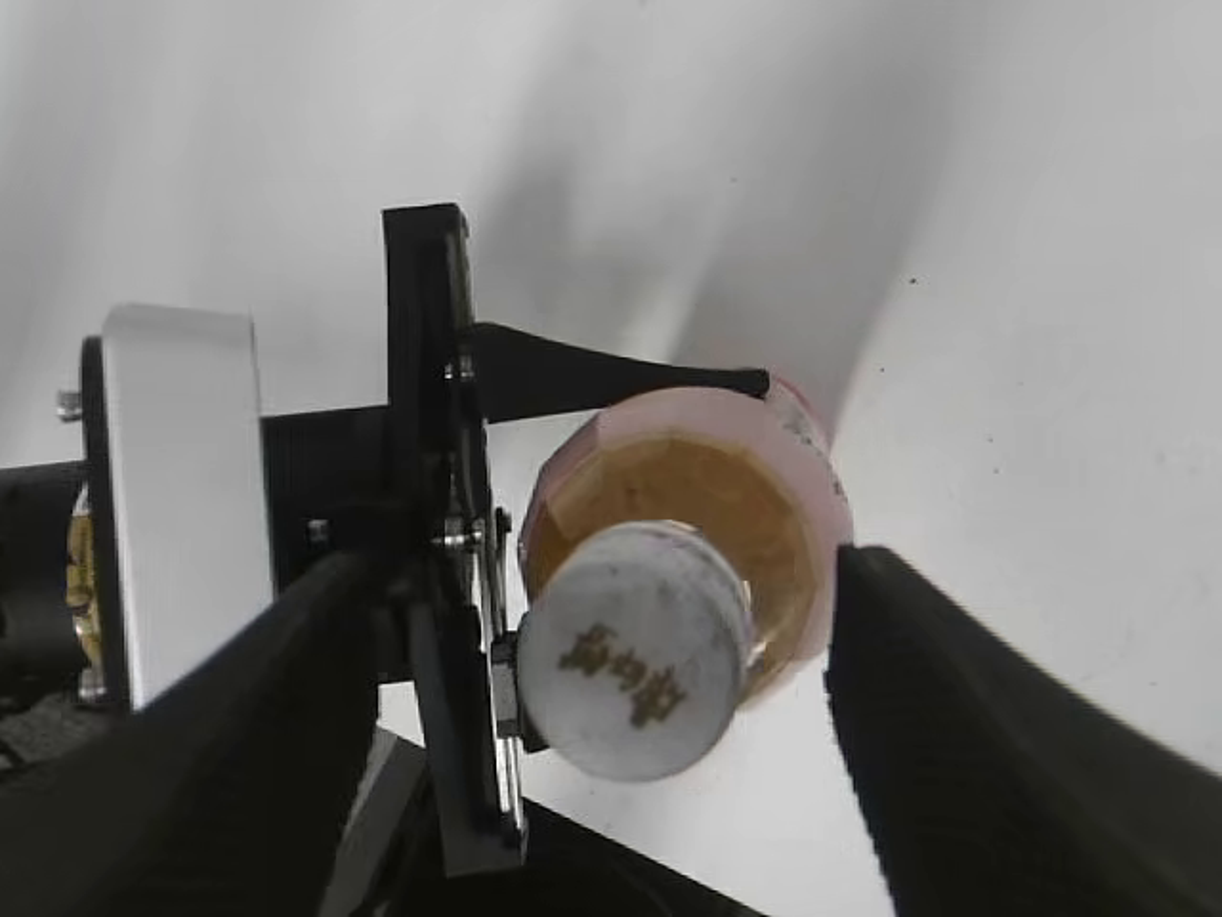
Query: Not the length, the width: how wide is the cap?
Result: Roughly 28 millimeters.
